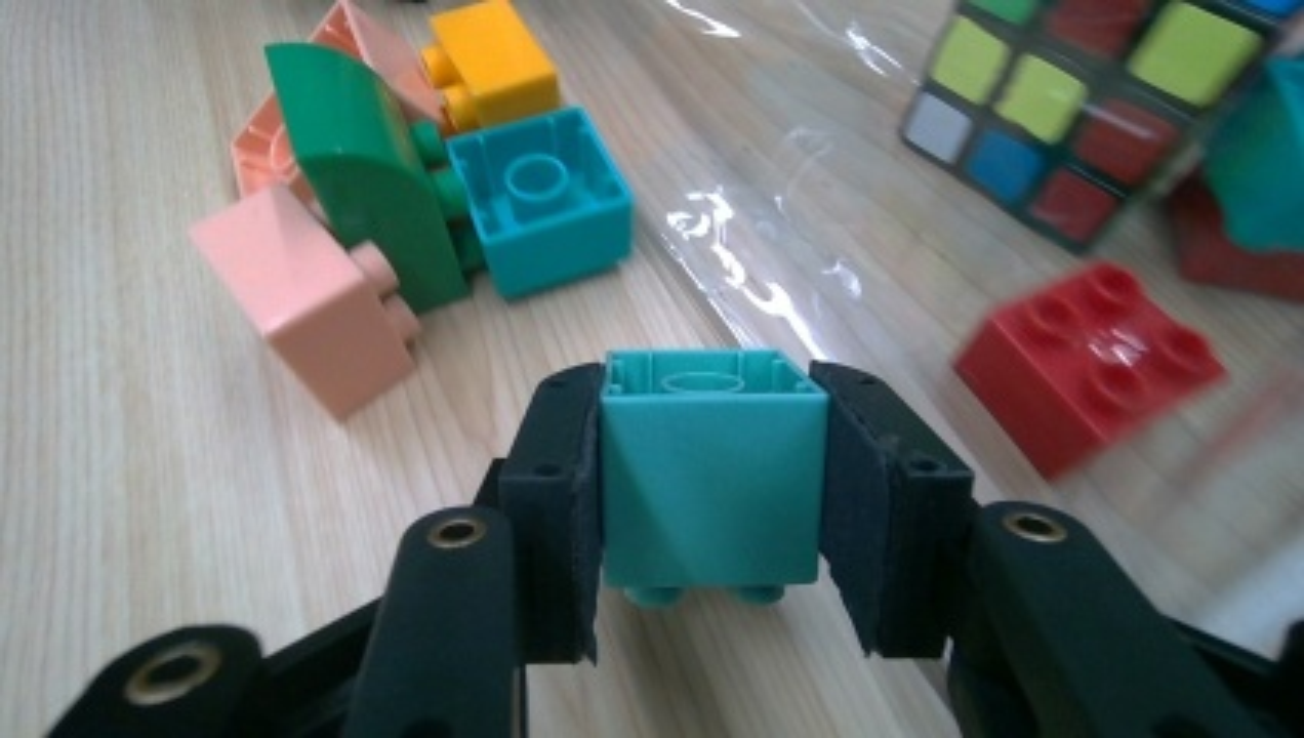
To drag the teal block seen at [708, 462] away from the orange block seen at [496, 56], should I pull it leftward in the picture?
no
From the camera's angle, does the red block seen at [1093, 367] head right if it's pushed at the teal block seen at [708, 462]?
no
If the red block seen at [1093, 367] were shoved sideways into the orange block seen at [496, 56], which side of the red block seen at [1093, 367] would take the hit, right or left, as the camera sees it?
left
If this image loads line by line from the bottom up, which of the pink block seen at [312, 299] or the orange block seen at [496, 56] appears on screen first?
the pink block
If a level laser beam moves upward across the image from its bottom, which of the orange block seen at [496, 56] or the pink block seen at [312, 299] does it cross first?
the pink block
Moving the pink block seen at [312, 299] which way, left or right, would make it less off-centre in the picture?
right
